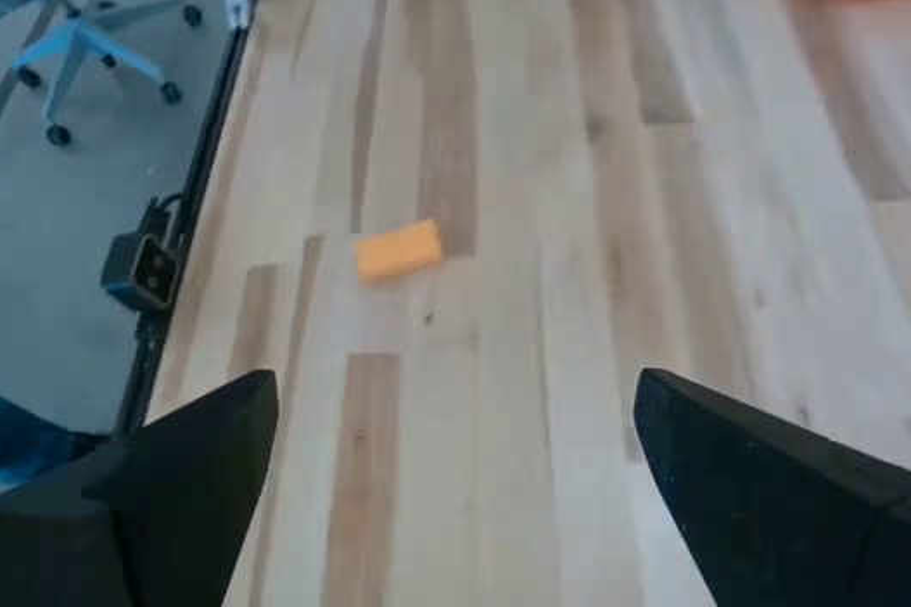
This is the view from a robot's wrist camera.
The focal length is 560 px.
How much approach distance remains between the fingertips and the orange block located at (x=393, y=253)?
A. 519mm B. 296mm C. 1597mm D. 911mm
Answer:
B. 296mm
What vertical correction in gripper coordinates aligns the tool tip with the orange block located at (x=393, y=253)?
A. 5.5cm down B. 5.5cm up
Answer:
A. 5.5cm down
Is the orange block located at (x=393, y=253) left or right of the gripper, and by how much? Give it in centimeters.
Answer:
2.0cm to the left
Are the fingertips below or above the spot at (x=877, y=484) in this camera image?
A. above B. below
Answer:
A. above
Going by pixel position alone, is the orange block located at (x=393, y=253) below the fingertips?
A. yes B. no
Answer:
B. no
